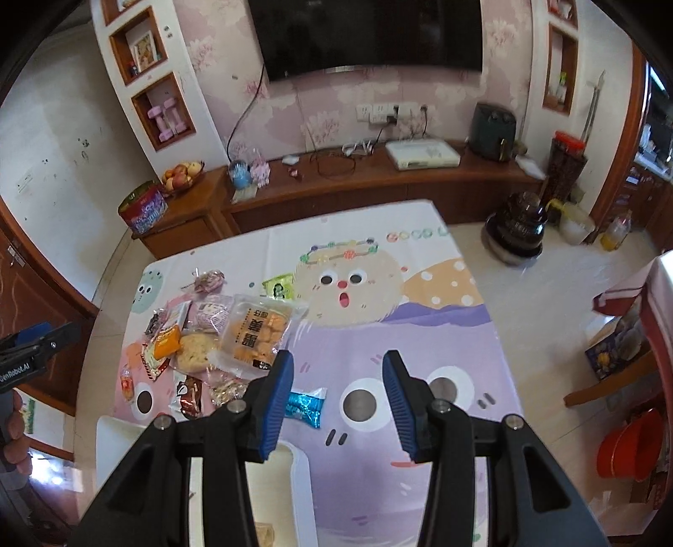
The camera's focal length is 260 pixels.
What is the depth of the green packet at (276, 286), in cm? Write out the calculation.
Actual size ≈ 4.5 cm
Endpoints: (264, 287), (293, 286)
Apparent size = √((293 − 264)² + (287 − 286)²) = 29 px
Distance = focal length × actual size ÷ apparent size = 260 × 4.5 ÷ 29 = 40.3 cm
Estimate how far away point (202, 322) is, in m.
0.342
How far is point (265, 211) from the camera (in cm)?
114.2
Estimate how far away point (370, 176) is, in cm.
106.5
